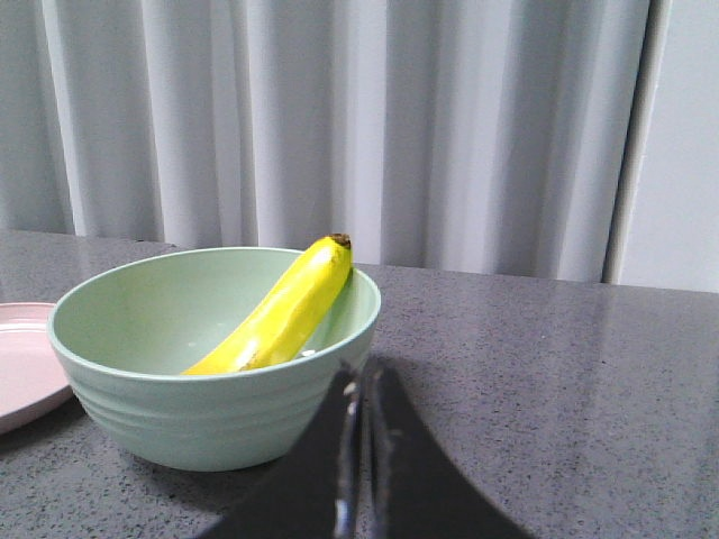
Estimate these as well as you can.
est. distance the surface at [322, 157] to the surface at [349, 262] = 13.4in.
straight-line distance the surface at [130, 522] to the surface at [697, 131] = 24.1in.
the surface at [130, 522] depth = 11.5in.
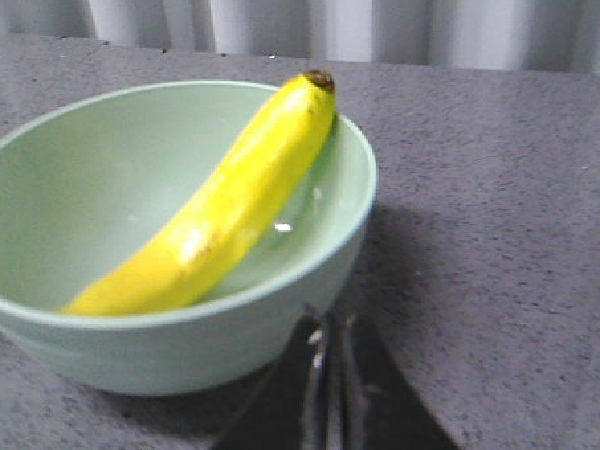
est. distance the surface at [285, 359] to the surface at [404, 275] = 11.4in.
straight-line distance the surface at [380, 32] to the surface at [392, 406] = 22.6in.
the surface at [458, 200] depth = 17.2in.
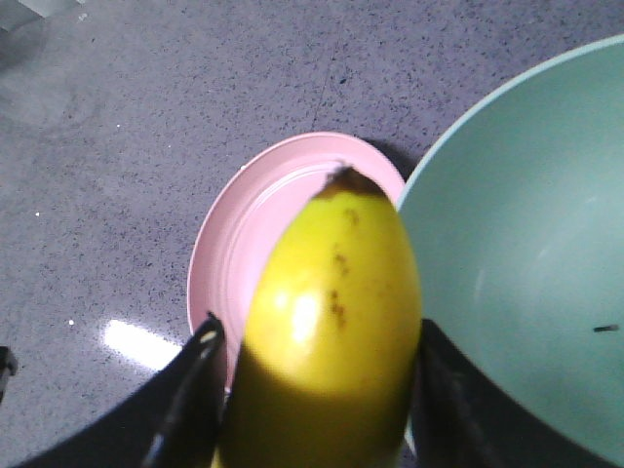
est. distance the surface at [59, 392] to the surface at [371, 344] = 18.5in.
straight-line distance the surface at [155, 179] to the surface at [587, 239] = 15.8in.
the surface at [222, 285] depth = 15.1in.
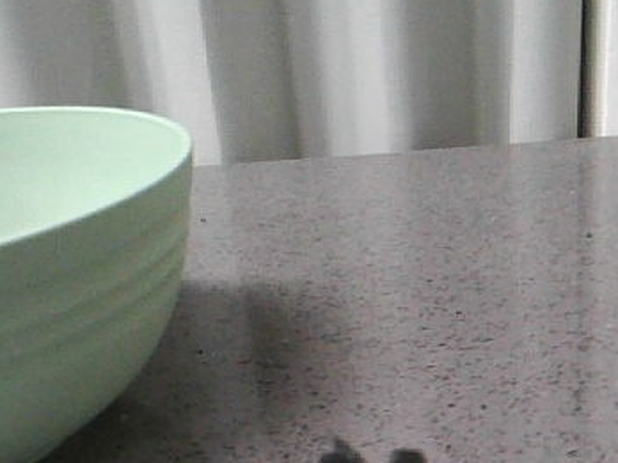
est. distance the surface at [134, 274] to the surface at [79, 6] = 17.6in.
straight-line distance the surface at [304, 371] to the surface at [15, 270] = 5.5in.
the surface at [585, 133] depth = 25.3in.
